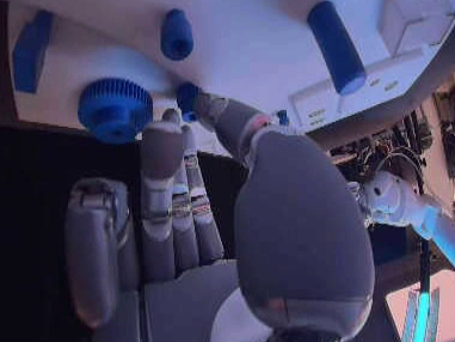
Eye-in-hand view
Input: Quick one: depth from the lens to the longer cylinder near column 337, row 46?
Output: ~5.4 centimeters
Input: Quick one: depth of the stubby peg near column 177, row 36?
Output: ~5.0 centimeters
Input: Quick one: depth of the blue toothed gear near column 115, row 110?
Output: ~9.5 centimeters
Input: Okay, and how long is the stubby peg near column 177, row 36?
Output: ~1.9 centimeters
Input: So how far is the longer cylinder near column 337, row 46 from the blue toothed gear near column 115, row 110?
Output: ~13.6 centimeters
